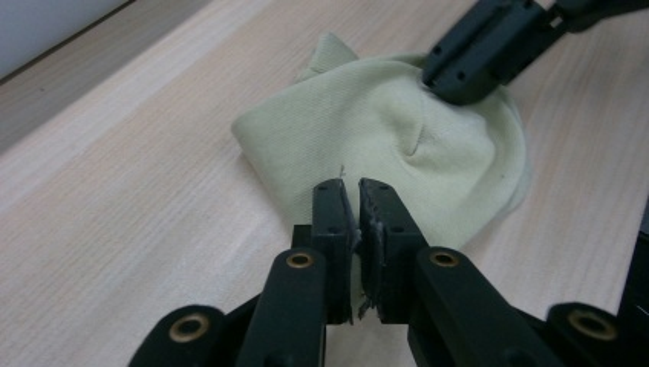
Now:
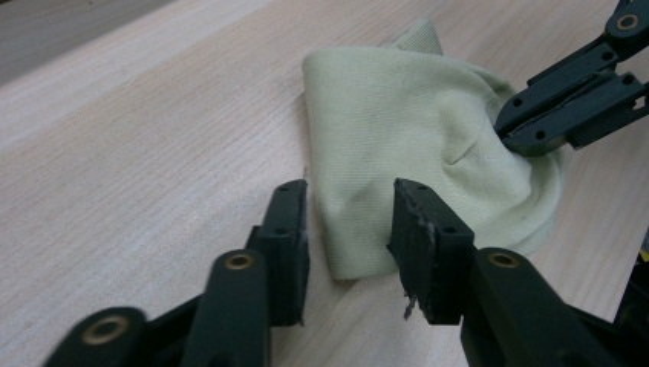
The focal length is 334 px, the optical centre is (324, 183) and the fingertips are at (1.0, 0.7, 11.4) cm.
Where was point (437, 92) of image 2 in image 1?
[367, 95]
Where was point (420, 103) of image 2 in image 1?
[357, 114]
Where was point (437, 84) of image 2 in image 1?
[364, 89]
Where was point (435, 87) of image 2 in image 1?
[364, 92]
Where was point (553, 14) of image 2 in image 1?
out of view
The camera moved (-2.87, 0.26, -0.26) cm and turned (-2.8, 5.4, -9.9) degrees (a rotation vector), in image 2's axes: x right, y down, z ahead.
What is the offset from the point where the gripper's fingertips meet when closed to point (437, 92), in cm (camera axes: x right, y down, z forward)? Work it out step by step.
Match in image 1: (367, 95)
Lens distortion: small
With the camera's turn undone = (367, 95) rotated by (2.8, -5.4, 9.9) degrees = (352, 84)
Disparity in x = 352 - 437 = -85 px
Pixels from centre = 352 - 324 = 28 px
Depth = (focal length * move right - pixels from centre * move ahead) / disparity = (334 * (-2.87) - 28 * (-0.26)) / (-85) = (-958.58 - (-7.28)) / (-85) = -951.3 / (-85) = 11.2 cm
Right of the camera = (x - centre x) * depth / focal length = (437 - 324) * 11.2 / 334 = 3.8 cm
Down from the camera = (y - centre y) * depth / focal length = (92 - 183) * 11.2 / 334 = -3.1 cm
Offset = (right, down, depth) - fingertips = (3.8, -3.1, 11.2) - (1.0, 0.7, 11.4) = (2.8, -3.8, -0.2) cm
Between the fingers? no
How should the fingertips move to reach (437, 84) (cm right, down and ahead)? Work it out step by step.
Match in image 1: (364, 89)
Lens distortion: small
With the camera's turn undone = (364, 89) rotated by (2.8, -5.4, 9.9) degrees = (350, 78)
Disparity in x = 350 - 437 = -87 px
Pixels from centre = 350 - 324 = 26 px
Depth = (focal length * move right - pixels from centre * move ahead) / disparity = (334 * (-2.87) - 26 * (-0.26)) / (-87) = (-958.58 - (-6.76)) / (-87) = -951.82 / (-87) = 10.9 cm
Right of the camera = (x - centre x) * depth / focal length = (437 - 324) * 10.9 / 334 = 3.7 cm
Down from the camera = (y - centre y) * depth / focal length = (84 - 183) * 10.9 / 334 = -3.2 cm
Offset = (right, down, depth) - fingertips = (3.7, -3.2, 10.9) - (1.0, 0.7, 11.4) = (2.7, -3.9, -0.5) cm
Between the fingers? no
